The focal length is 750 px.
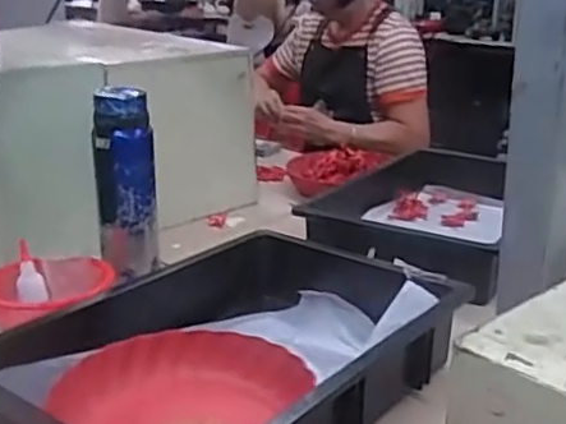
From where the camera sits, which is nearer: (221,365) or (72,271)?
(221,365)

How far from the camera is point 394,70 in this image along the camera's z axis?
1776mm

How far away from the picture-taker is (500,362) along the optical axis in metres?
0.307

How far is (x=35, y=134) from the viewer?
3.384 ft

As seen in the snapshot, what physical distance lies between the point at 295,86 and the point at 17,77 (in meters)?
1.035

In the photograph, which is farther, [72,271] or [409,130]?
[409,130]

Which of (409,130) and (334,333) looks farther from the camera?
(409,130)

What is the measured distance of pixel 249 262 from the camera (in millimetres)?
1080

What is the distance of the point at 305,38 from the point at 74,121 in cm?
105.0

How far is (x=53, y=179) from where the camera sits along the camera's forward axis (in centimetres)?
105.9

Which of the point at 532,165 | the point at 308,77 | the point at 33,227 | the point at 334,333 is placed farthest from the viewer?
the point at 308,77

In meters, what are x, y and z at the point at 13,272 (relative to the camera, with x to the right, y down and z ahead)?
(-0.328, 0.074, 0.930)

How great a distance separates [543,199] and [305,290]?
0.585 metres

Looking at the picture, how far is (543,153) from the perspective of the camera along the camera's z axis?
15.05 inches

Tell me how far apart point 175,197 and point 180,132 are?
0.364ft

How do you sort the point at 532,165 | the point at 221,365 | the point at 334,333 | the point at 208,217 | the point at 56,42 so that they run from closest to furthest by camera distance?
1. the point at 532,165
2. the point at 221,365
3. the point at 334,333
4. the point at 208,217
5. the point at 56,42

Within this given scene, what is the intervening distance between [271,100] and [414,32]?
1.232 ft

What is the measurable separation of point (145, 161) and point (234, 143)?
0.354m

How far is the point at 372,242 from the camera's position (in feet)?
3.651

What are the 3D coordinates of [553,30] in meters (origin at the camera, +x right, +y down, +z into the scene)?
(0.132, -0.089, 0.363)

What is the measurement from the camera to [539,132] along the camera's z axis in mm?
381

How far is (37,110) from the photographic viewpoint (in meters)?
1.035

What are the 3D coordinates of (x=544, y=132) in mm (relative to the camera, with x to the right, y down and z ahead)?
(133, -41, 379)
